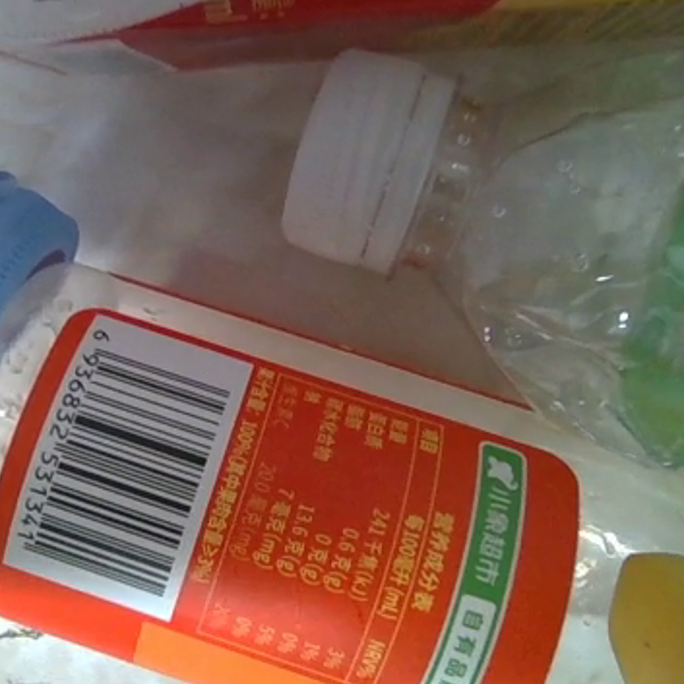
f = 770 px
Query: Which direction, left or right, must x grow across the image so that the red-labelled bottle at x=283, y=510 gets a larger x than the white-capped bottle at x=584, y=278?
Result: left
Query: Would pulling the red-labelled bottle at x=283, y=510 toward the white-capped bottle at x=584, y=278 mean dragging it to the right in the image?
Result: yes
